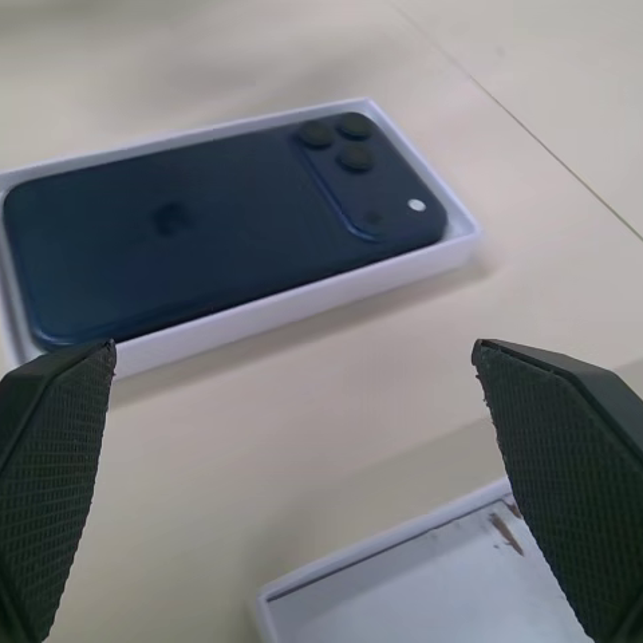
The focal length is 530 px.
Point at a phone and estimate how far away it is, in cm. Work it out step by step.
Pixel: (138, 247)
Opposite edges: (16, 273), (425, 184)
Size in the image = √((425 − 16)² + (273 − 184)²) = 419 px
True size ≈ 16.5 cm
Distance = focal length × true size / size in the image = 530 × 16.5 / 419 = 20.9 cm
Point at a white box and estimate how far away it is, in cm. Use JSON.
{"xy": [170, 344], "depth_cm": 17.5}
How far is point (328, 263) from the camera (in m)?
0.195
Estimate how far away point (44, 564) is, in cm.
6.8
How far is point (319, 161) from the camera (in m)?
0.224
